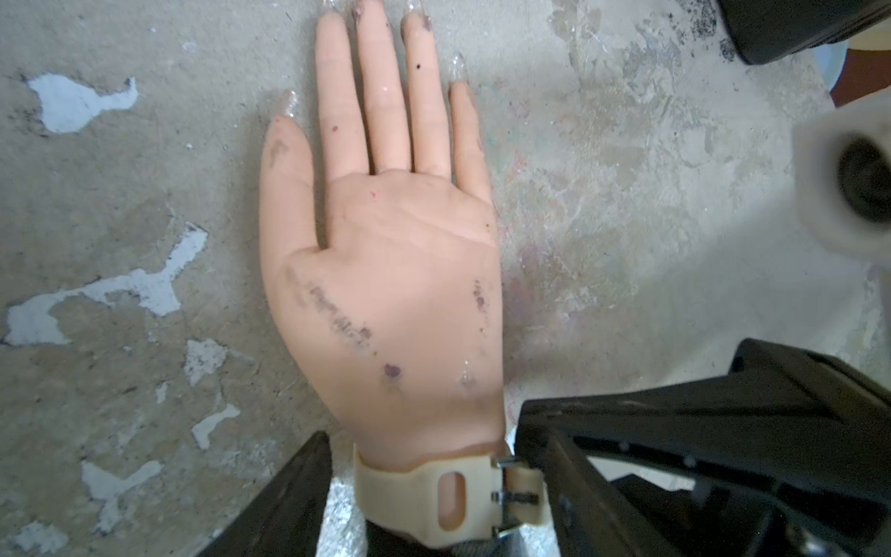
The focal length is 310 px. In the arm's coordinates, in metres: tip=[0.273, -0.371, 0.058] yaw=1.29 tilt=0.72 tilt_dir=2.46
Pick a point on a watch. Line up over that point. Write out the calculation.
Watch: pixel (409, 491)
Spot straight below the gripper: (442, 450)
Gap right in the picture ≈ -0.010 m
Gap up in the picture ≈ -0.009 m
Picture right, in the arm's axes = (cos(yaw), sin(yaw)) = (cos(1.29), sin(1.29)) = (0.277, 0.961)
Picture up, in the arm's axes = (-sin(yaw), cos(yaw)) = (-0.961, 0.277)
Move = gap right × picture right + gap up × picture up = -0.010 × (0.277, 0.961) + (-0.009) × (-0.961, 0.277) = (0.006, -0.012) m
Goal = tip + move = (0.273, -0.371) + (0.006, -0.012) = (0.279, -0.383) m
Length of the move = √(0.006² + (-0.012)²) = 0.013 m
Lined up to begin with (within 0.02 m)? 0.013 < 0.02, so yes
